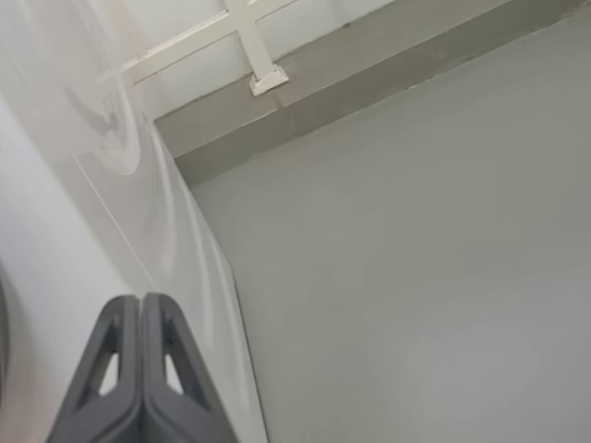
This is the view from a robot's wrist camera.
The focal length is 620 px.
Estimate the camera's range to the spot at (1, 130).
approximately 36.7 cm
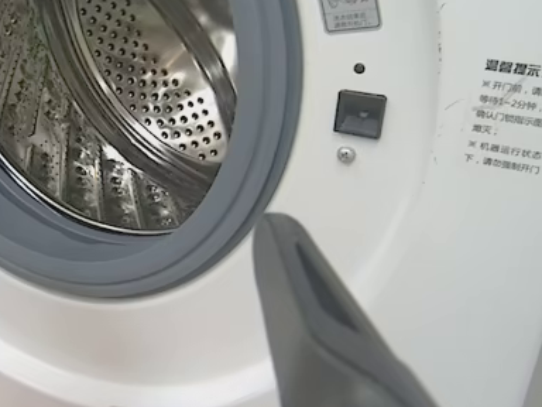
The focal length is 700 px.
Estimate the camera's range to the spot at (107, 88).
approximately 86.1 cm
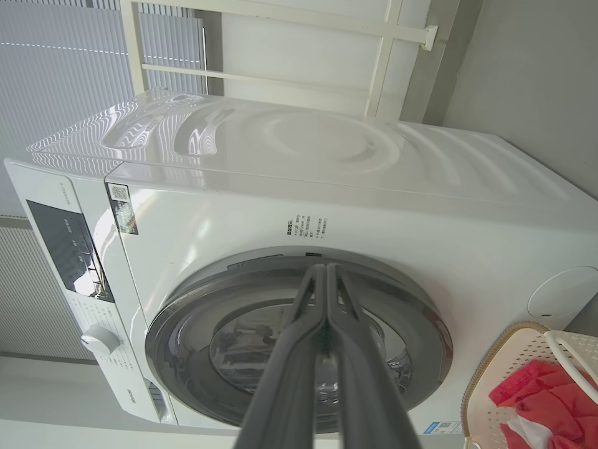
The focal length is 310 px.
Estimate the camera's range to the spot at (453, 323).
approximately 44.9 cm
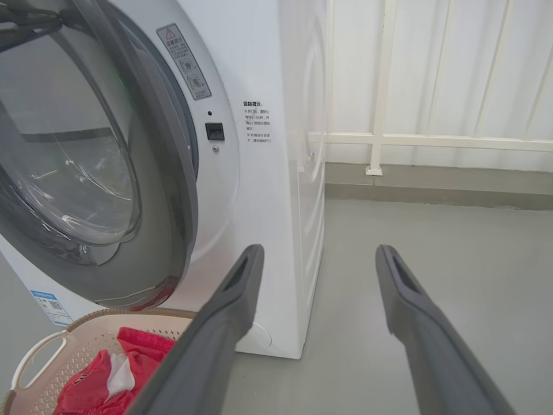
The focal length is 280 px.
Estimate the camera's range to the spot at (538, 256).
approximately 81.8 cm
